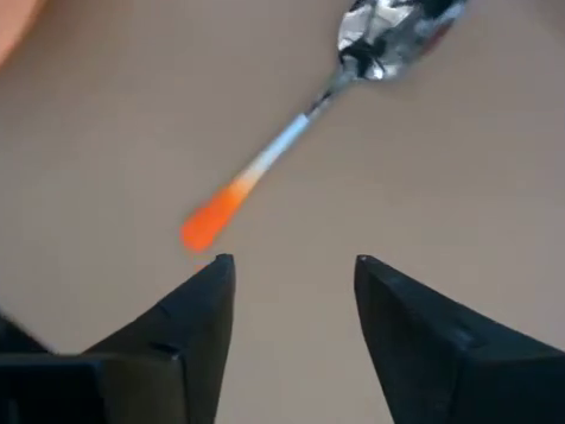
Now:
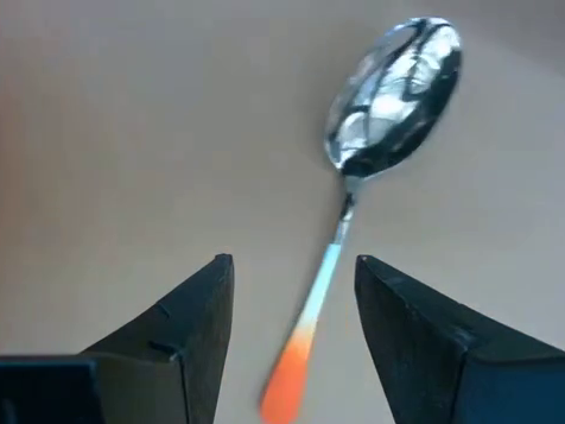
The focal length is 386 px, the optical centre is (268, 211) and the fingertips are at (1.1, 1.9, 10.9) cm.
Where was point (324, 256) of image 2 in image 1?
[291, 123]
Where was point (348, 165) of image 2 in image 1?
[348, 50]
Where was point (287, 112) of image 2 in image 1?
out of view
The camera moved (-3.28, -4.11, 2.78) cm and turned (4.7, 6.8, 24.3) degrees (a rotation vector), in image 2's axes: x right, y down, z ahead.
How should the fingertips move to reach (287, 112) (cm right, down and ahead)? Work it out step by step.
Same point in image 1: out of view, so can't triangulate
Estimated depth: about 12.1 cm
Right of the camera = (x - centre x) * depth / focal length = (287 - 268) * 12.1 / 386 = 0.6 cm
Down from the camera = (y - centre y) * depth / focal length = (112 - 211) * 12.1 / 386 = -3.1 cm
From the fingertips = (right, down, depth) - fingertips = (0.6, -3.1, 12.1) - (1.1, 1.9, 10.9) = (-0.5, -5.0, 1.2) cm
Is that point where the fingertips would close? no
